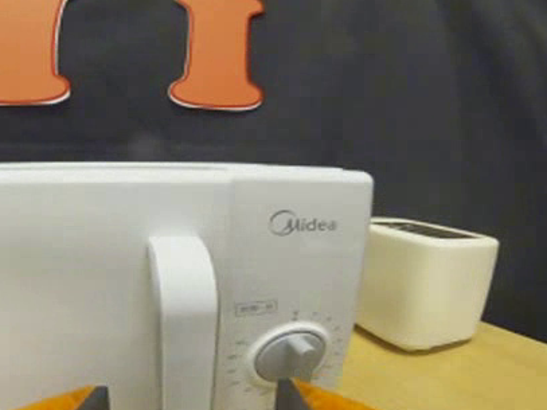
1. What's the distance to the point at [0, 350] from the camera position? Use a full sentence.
Judging by eye, the point at [0, 350] is 134 mm from the camera.
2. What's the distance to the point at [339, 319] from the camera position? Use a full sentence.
Judging by eye, the point at [339, 319] is 192 mm from the camera.
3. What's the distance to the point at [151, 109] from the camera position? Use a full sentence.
Judging by eye, the point at [151, 109] is 586 mm from the camera.
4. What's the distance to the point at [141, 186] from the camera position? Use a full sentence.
Judging by eye, the point at [141, 186] is 147 mm from the camera.
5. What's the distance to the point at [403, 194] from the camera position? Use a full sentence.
Judging by eye, the point at [403, 194] is 685 mm from the camera.
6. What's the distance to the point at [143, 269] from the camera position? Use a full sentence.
Judging by eye, the point at [143, 269] is 153 mm from the camera.
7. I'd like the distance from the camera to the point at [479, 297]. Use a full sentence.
The image puts the point at [479, 297] at a depth of 398 mm.
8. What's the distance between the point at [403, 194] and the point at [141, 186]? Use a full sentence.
The direct distance between the point at [403, 194] and the point at [141, 186] works out to 599 mm.
